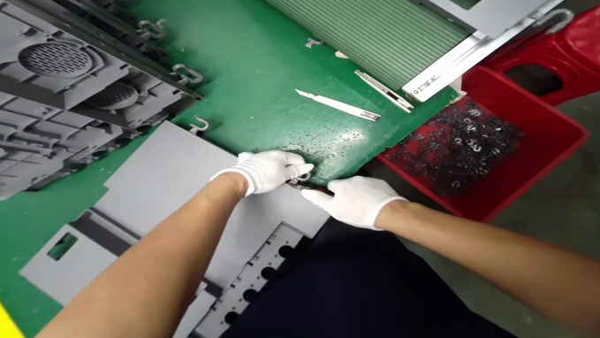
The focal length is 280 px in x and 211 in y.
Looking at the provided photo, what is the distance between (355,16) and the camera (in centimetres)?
36.0

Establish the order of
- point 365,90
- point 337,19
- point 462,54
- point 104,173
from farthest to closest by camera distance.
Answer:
point 104,173
point 365,90
point 337,19
point 462,54

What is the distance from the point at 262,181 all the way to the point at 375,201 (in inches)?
6.20

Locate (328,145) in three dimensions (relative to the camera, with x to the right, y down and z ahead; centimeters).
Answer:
(5.2, -5.6, 51.3)

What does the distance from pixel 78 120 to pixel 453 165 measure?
4.182ft

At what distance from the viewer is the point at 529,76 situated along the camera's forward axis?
3.452 ft

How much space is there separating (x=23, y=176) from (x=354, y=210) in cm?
57.1

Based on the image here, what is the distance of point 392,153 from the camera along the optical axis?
124.8 centimetres

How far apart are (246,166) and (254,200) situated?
114 millimetres

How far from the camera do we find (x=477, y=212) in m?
1.27

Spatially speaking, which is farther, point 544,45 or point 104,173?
point 544,45

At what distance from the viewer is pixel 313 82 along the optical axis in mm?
501

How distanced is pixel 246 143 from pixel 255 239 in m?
0.21

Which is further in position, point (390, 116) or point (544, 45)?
point (544, 45)

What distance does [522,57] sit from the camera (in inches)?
32.58

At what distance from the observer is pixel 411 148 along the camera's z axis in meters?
1.23

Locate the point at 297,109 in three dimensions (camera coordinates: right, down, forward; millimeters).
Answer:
(-4, -147, 511)

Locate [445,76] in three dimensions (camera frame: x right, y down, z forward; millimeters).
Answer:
(204, -166, 349)

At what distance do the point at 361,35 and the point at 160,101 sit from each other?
0.37m

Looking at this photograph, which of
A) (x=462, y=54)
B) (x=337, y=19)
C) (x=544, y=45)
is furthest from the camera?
(x=544, y=45)

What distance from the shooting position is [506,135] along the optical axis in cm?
116.8

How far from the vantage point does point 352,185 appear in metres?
0.43
